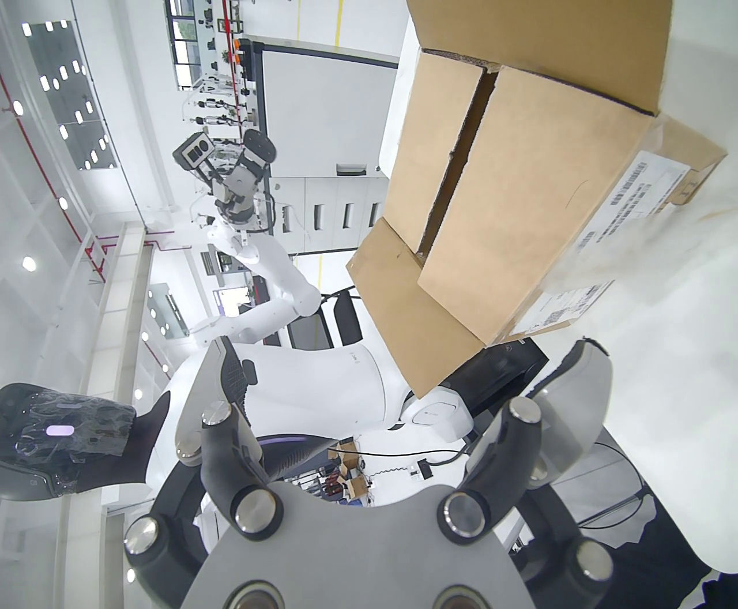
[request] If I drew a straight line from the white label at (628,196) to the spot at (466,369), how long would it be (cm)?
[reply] 84.6
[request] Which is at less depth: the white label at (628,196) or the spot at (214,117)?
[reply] white label at (628,196)
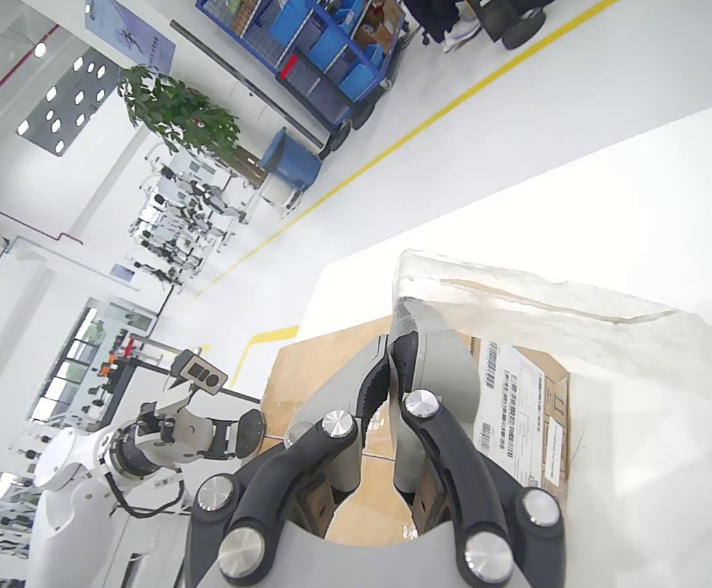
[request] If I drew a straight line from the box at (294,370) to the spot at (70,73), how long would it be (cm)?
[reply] 603.5
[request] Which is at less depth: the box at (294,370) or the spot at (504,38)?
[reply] box at (294,370)
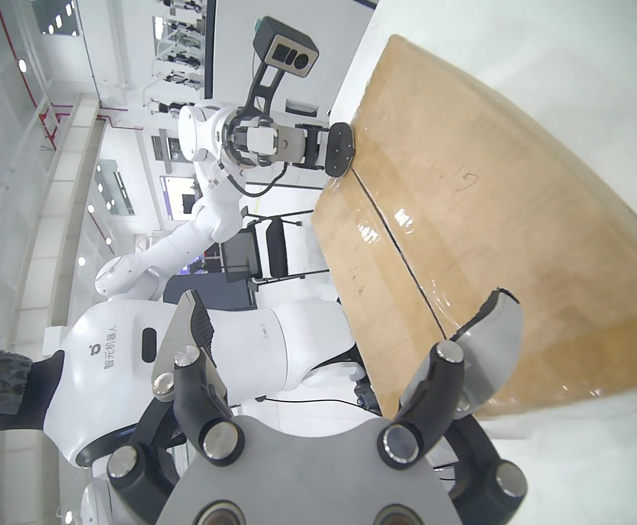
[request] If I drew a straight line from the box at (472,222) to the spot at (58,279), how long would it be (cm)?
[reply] 576.2
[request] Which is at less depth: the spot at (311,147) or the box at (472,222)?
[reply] box at (472,222)
